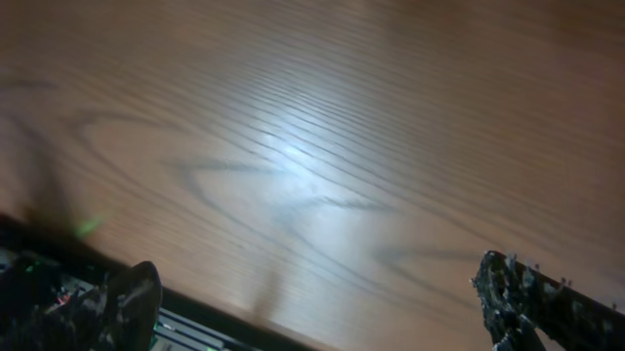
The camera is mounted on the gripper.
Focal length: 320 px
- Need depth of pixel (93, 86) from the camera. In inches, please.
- 10.3 inches.
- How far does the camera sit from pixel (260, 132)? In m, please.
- 0.244 metres.
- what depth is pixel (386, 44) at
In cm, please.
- 19.8 centimetres.
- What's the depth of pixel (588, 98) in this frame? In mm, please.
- 186 millimetres.
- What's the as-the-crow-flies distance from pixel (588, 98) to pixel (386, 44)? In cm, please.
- 12.3 centimetres.
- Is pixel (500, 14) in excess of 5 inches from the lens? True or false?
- True.
